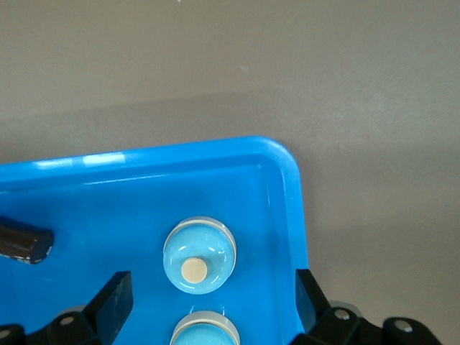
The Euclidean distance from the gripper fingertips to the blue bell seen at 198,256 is 0.056 meters.
